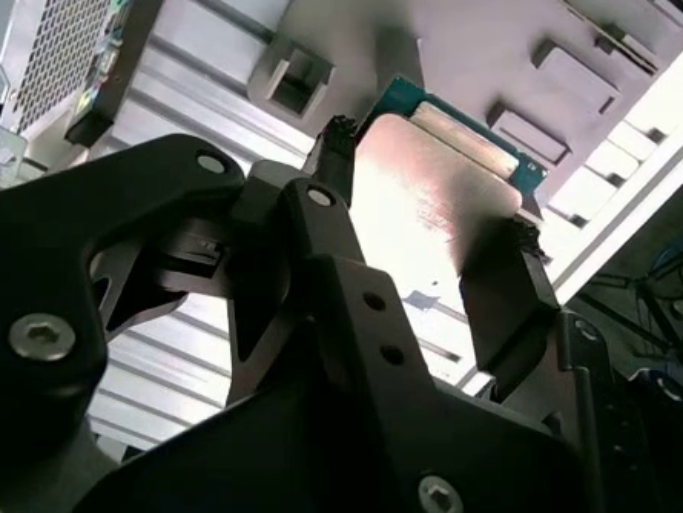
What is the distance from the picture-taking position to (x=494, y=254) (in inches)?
6.09

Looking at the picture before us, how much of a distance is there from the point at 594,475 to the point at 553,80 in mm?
346

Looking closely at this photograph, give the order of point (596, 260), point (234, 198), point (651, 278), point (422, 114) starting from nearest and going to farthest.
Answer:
point (234, 198)
point (422, 114)
point (596, 260)
point (651, 278)

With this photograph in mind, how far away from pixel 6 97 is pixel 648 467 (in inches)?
10.08

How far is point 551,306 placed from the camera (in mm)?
129

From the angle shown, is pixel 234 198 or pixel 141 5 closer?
pixel 234 198

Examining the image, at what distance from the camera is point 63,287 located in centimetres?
7.2

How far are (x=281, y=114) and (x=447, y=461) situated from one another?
1.168 ft

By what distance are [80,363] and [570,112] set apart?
381mm

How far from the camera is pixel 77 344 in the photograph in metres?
0.067

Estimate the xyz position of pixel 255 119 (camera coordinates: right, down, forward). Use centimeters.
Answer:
(-5.7, -9.2, 40.9)

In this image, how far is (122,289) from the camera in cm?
9.8

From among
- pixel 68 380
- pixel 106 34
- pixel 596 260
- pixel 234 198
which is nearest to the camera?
pixel 68 380

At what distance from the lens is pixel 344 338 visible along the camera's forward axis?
0.258ft

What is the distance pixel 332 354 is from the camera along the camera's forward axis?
8.0cm

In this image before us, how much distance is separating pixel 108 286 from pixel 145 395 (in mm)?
511

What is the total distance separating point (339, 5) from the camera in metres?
0.360

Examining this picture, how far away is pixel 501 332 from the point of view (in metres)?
0.138

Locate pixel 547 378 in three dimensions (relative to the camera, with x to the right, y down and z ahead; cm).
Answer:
(3.7, 2.2, 10.7)

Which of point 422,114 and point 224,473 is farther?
point 422,114

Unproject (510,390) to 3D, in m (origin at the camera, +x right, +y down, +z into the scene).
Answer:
(0.034, 0.027, 0.122)

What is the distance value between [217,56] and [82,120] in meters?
0.091

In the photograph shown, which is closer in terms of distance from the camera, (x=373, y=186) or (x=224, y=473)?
(x=224, y=473)
